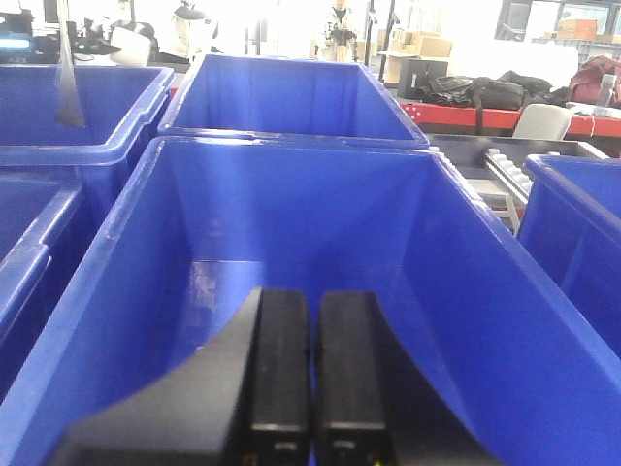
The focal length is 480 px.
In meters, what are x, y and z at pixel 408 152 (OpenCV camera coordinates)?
(0.133, -0.072, 0.585)

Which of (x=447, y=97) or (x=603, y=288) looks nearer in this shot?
(x=603, y=288)

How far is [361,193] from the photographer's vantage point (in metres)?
0.60

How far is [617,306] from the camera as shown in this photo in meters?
0.46

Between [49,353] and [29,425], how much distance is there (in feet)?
0.14

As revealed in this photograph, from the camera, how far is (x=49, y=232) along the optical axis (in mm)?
380

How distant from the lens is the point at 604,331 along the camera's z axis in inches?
18.69

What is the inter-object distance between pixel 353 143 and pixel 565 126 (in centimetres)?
194.2

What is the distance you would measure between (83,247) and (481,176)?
2.874 ft

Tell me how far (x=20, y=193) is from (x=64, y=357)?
237 mm

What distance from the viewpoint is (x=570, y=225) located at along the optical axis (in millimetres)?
527

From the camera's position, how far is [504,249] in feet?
1.35

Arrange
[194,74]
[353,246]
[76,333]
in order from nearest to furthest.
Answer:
[76,333], [353,246], [194,74]

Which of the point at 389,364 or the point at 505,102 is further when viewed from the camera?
the point at 505,102

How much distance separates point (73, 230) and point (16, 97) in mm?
419

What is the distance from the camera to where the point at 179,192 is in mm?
580

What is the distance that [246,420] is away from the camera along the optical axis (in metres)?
0.07

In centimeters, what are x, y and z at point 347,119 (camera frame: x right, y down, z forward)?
(10.4, -19.6, 102.1)

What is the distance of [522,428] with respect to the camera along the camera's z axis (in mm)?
365

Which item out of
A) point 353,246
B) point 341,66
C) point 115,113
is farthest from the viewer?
point 341,66

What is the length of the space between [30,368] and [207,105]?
30.13 inches

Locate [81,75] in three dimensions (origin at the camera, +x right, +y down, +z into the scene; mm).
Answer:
(-333, -208, 737)

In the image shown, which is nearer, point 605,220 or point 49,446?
point 49,446
